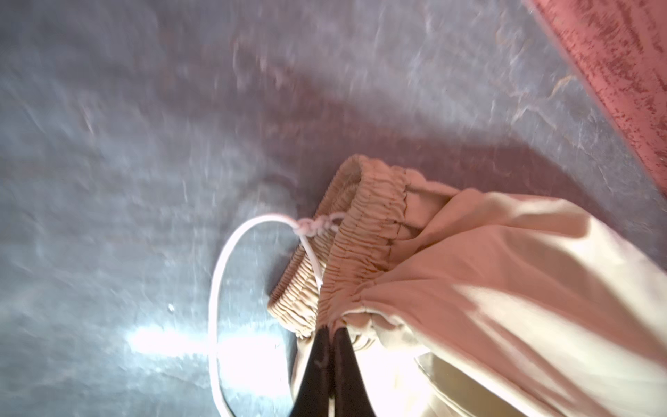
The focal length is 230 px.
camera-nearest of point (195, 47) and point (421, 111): point (195, 47)
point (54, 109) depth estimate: 0.126m
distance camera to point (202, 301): 0.161m
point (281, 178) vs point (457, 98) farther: point (457, 98)
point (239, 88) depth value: 0.155m
